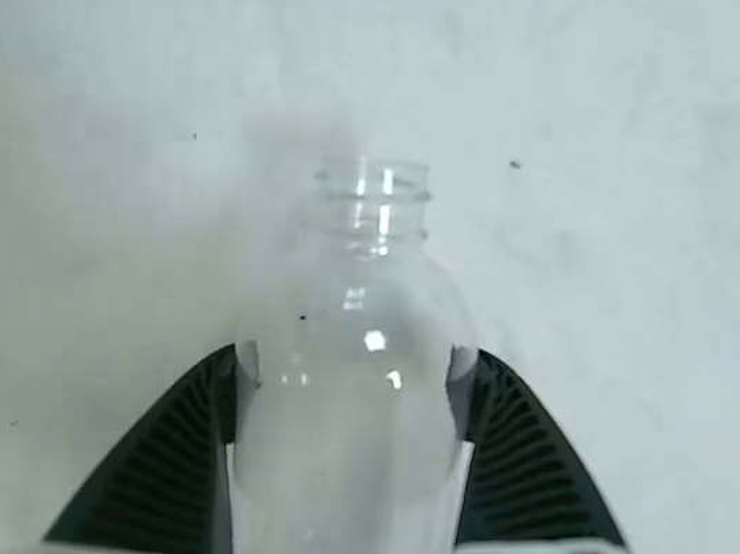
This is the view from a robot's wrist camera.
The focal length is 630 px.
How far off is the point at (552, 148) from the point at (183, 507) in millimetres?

94mm

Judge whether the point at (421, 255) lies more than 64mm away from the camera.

yes

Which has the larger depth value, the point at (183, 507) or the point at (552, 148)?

the point at (552, 148)

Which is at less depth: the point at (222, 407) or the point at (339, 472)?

the point at (222, 407)

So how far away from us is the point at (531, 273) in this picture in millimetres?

134mm

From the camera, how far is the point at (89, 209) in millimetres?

126mm

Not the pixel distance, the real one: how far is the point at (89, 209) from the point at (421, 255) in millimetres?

68mm

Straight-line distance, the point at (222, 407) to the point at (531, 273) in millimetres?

68mm

